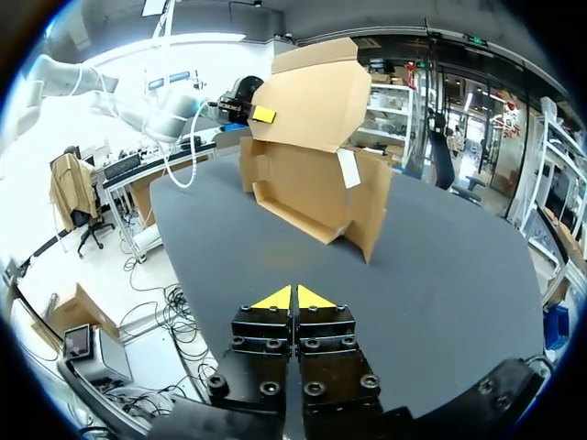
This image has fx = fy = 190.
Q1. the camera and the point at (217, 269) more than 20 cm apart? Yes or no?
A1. yes

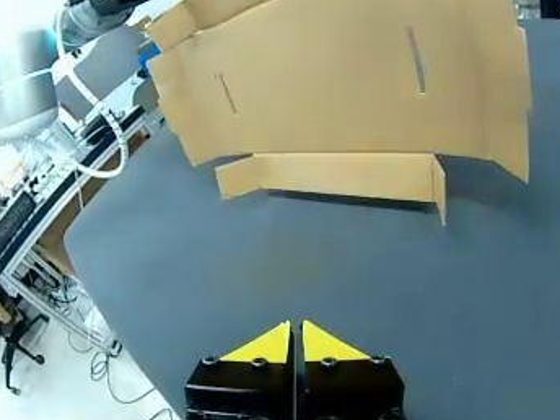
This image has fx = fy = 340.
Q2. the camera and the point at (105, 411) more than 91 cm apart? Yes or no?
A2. yes

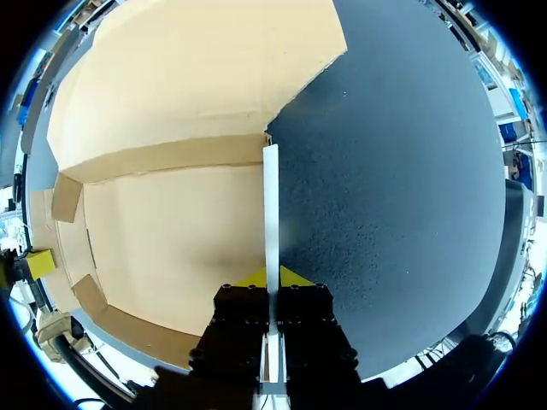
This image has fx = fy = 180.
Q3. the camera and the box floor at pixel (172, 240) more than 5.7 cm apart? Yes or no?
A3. yes

